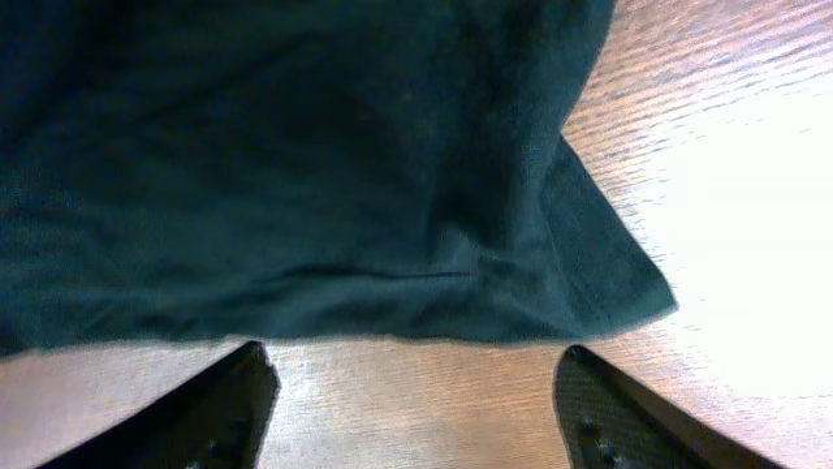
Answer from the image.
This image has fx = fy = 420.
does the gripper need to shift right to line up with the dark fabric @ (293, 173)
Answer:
no
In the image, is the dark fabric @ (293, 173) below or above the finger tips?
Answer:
above
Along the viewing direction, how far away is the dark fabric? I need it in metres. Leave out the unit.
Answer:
0.141
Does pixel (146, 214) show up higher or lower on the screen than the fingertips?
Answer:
higher
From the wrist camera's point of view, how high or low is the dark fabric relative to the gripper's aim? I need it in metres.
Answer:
0.031 up
